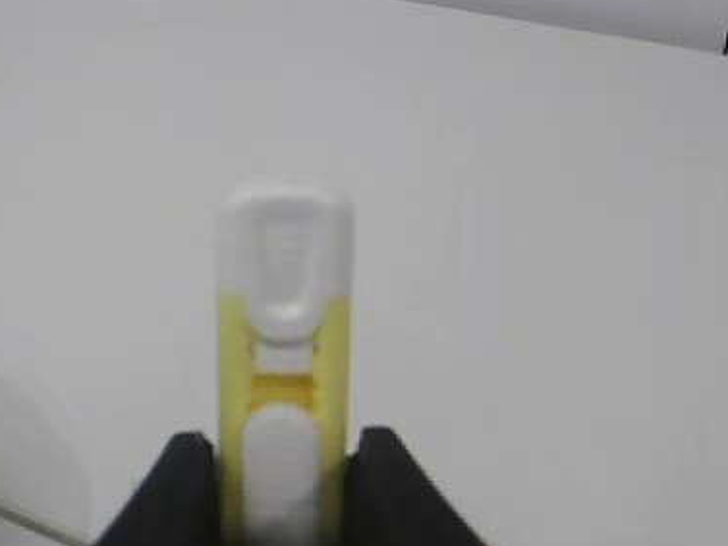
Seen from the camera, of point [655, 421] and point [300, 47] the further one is point [300, 47].
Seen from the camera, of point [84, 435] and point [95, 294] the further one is point [95, 294].
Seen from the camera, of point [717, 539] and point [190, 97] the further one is point [190, 97].
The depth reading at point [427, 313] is 0.405 m.
